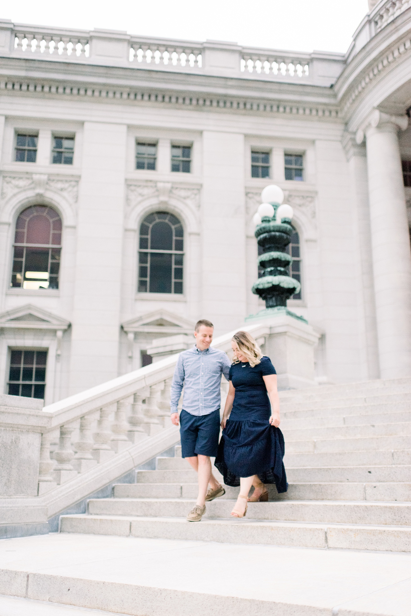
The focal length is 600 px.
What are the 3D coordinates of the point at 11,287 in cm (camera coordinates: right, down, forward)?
(-673, -72, 2066)

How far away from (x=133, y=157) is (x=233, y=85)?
4560mm

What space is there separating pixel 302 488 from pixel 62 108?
19.6 m

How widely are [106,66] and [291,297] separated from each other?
34.9 feet

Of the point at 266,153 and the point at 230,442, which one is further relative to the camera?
the point at 266,153

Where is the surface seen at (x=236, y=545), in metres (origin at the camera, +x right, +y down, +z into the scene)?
(0.25, 1.87, 4.71)

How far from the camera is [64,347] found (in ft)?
65.8

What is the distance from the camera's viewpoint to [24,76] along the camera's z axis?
69.5ft

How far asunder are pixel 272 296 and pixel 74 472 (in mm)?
5516

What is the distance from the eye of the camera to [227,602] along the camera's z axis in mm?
2990

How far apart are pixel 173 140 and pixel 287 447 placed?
18013 millimetres

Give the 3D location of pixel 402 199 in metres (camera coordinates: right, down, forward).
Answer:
(6.84, -3.76, 20.66)

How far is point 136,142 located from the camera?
22828mm

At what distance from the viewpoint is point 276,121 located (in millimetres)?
22984

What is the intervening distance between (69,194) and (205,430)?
57.4 ft

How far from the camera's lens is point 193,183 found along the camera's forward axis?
22156mm

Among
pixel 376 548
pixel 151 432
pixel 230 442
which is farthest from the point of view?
pixel 151 432

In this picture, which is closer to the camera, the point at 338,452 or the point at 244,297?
the point at 338,452

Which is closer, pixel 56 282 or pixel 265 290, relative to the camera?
pixel 265 290

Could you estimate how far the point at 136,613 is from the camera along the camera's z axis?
130 inches

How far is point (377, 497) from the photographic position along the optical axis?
16.5 feet

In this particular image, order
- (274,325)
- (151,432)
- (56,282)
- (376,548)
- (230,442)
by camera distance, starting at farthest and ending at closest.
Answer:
(56,282) → (274,325) → (151,432) → (230,442) → (376,548)

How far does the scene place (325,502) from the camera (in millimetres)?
5008
